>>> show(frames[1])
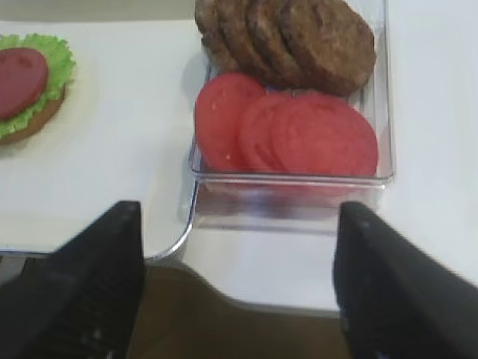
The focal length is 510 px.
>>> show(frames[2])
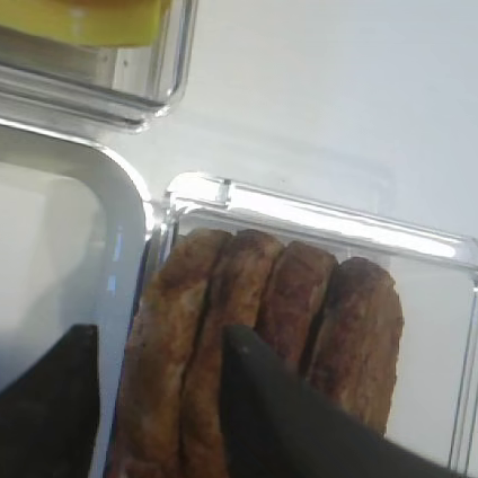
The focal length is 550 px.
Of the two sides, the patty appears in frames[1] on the right.
